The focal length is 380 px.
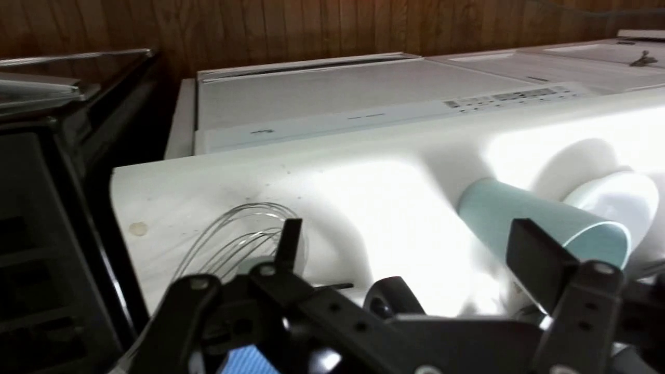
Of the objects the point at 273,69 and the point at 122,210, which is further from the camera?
the point at 273,69

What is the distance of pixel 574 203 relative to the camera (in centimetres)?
43.4

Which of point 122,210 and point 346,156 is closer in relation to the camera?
point 122,210

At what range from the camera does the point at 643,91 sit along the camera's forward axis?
44.5 cm

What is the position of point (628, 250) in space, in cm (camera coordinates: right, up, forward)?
(22.8, -4.8, 29.7)

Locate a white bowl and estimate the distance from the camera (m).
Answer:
(618, 199), 0.451 m

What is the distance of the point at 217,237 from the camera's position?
1.071 ft

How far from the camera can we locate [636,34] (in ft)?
4.328

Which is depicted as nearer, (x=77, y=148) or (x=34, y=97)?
(x=77, y=148)

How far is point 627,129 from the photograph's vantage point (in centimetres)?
43.2

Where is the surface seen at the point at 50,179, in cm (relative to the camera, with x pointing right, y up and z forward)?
(-18.0, 0.6, 24.1)

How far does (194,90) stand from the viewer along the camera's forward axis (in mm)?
889

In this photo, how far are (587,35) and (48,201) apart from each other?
1.866 m

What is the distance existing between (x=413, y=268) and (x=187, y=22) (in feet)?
3.206

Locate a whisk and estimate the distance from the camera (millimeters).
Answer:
[249,229], 333 millimeters

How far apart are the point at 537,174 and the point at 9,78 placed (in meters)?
0.546

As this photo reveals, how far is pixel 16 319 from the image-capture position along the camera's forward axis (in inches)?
10.80

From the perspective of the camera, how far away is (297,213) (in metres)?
0.345

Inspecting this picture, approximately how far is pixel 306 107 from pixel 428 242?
0.982ft
